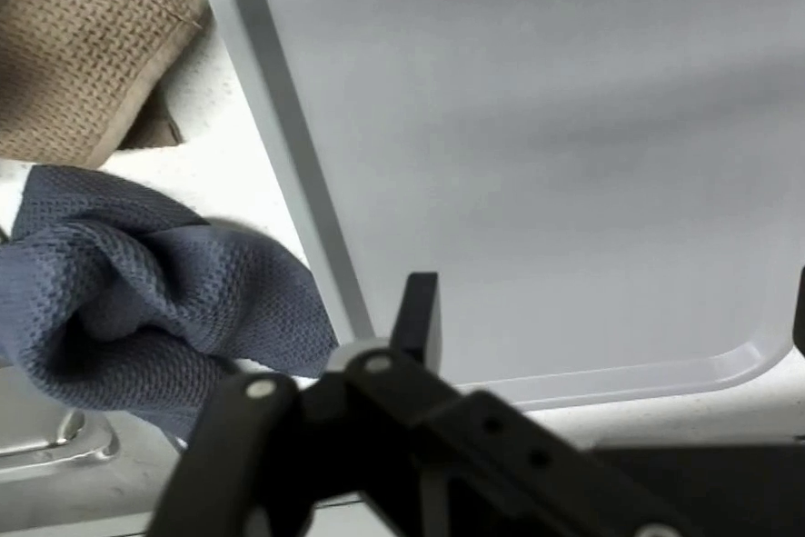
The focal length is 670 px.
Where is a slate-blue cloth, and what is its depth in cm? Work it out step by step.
Position in the image: (151, 293)
Edges: (82, 409), (168, 197)
Size in the image = sqrt((168 - 82)^2 + (409 - 197)^2) = 229 px
Actual size ≈ 12.6 cm
Depth = focal length * actual size / size in the image = 670 * 12.6 / 229 = 36.9 cm
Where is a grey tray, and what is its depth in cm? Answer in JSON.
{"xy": [561, 138], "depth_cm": 35.3}
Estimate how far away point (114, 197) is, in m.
0.357
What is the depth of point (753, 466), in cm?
9.2
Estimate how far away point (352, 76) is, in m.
0.328
